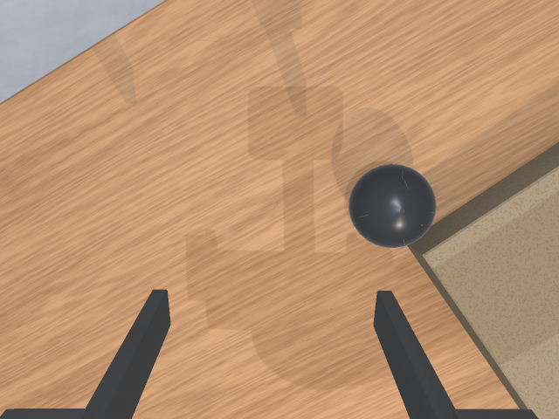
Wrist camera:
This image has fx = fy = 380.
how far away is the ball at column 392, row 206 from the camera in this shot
0.162 m.
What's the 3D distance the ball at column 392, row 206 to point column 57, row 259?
0.183 m.
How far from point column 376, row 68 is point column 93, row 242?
0.178 m.
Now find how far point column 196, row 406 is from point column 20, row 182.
0.161 m.
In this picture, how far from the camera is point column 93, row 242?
0.212 m.
